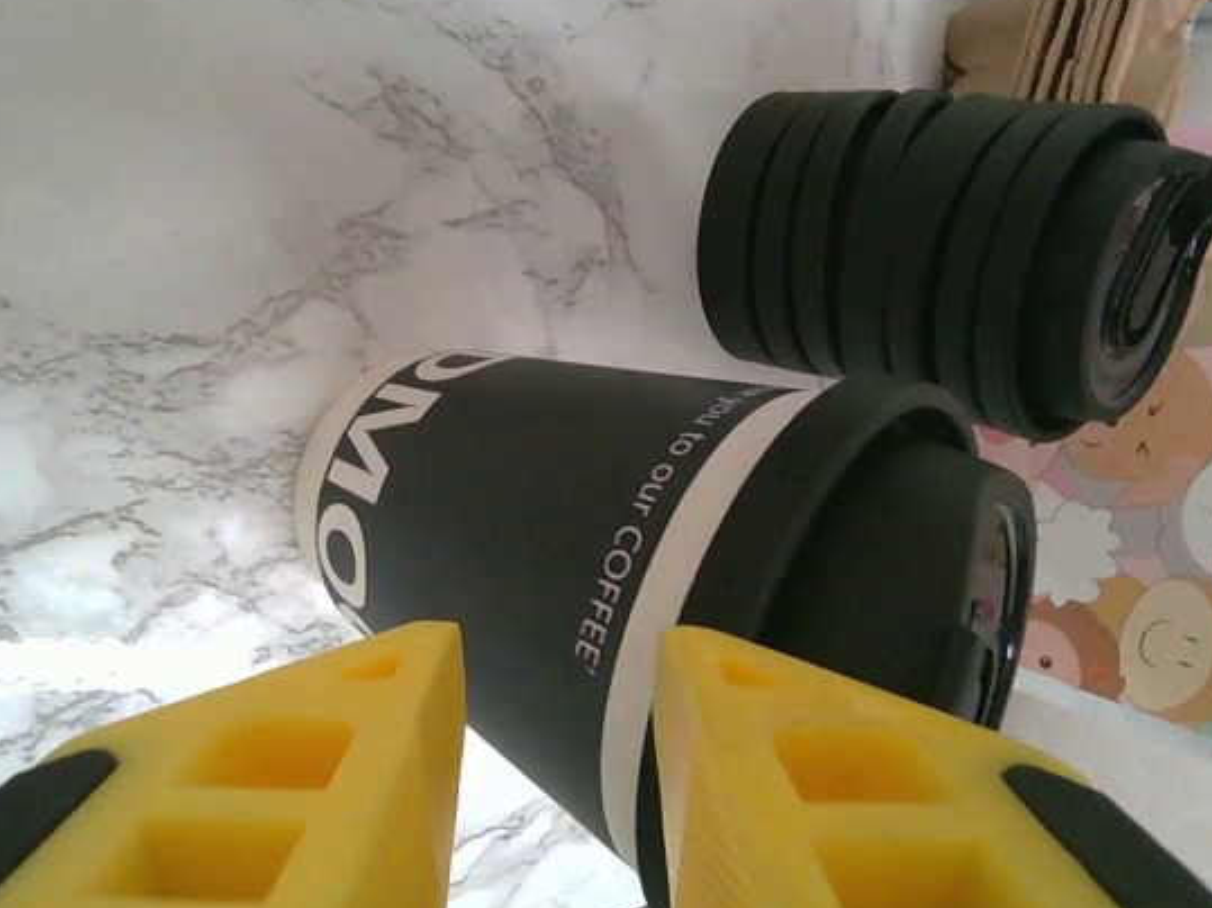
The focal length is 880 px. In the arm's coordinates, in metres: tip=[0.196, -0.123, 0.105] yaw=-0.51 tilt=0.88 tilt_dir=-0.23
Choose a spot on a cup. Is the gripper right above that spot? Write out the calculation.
Cup: at (570, 511)
Spot straight below the gripper: (156, 451)
Offset right in the image ≈ 0.024 m
Offset up in the image ≈ 0.004 m
Image right, in the arm's axes = (cos(yaw), sin(yaw)) = (cos(-0.51), sin(-0.51)) = (0.873, -0.488)
Image up, in the arm's axes = (-sin(yaw), cos(yaw)) = (0.488, 0.873)
Move = offset right * image right + offset up * image up = 0.024 * (0.873, -0.488) + 0.004 * (0.488, 0.873) = (0.023, -0.008) m
Target = tip + move = (0.196, -0.123) + (0.023, -0.008) = (0.219, -0.131) m
Distance to move = sqrt(0.023^2 + (-0.008)^2) = 0.024 m
Lined up (within 0.02 m)? 0.024 >= 0.02, so no
